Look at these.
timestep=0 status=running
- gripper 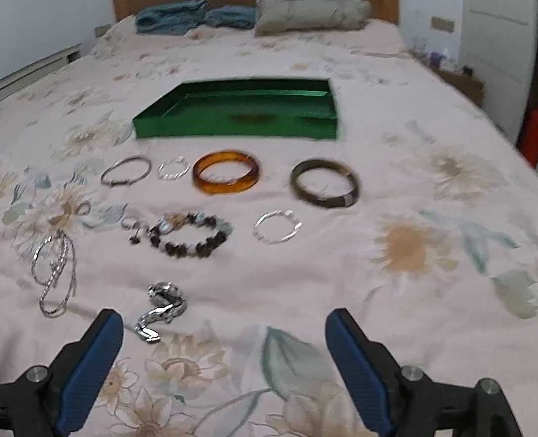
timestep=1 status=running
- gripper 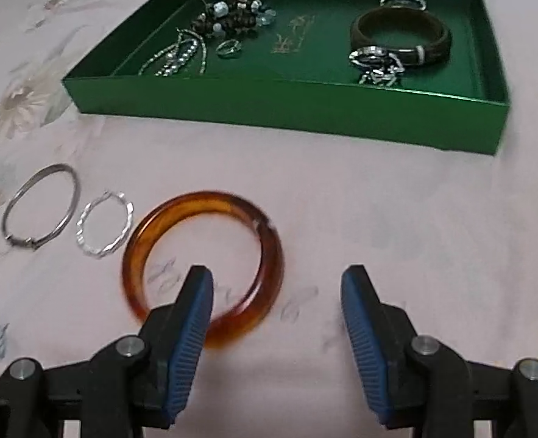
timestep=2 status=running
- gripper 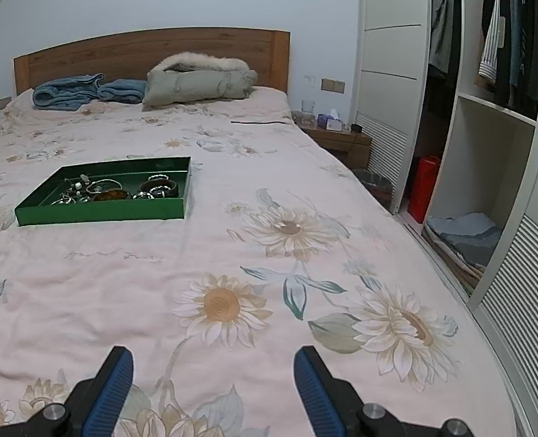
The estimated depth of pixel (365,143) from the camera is 174.4 cm.
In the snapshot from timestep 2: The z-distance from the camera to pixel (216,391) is 21.4 cm.
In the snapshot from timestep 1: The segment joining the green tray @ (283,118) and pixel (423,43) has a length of 12.8 cm.
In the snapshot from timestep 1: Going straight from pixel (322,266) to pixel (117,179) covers 13.4 cm.
